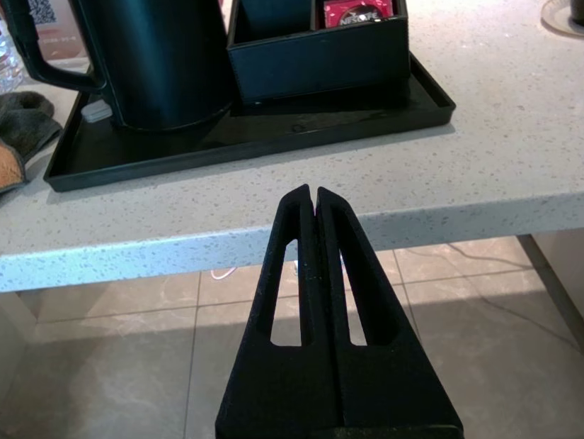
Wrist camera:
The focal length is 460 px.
<question>Give me the range from the camera to the surface at (78, 225).</question>
<answer>about 0.375m</answer>
<question>Is the surface at (55, 224) nearer the camera than the surface at (25, 315), or is it the reverse?</question>
<answer>the surface at (55, 224)</answer>
<question>Estimate depth: the surface at (569, 377).</question>
<answer>about 1.094m</answer>
<question>Tell me the distance from the viewpoint to the surface at (398, 228).</question>
<answer>about 0.358m</answer>
<question>Give the depth of the surface at (170, 379) relative to the camera.</question>
<answer>about 1.232m</answer>
<question>How far do you reckon the surface at (170, 379) is from the surface at (78, 225)?</question>
<answer>about 0.971m</answer>
<question>How much distance separates the camera from the surface at (152, 346)?</question>
<answer>about 1.304m</answer>
<question>Estimate the true distance between the surface at (398, 228) and the surface at (152, 346).</question>
<answer>about 1.123m</answer>
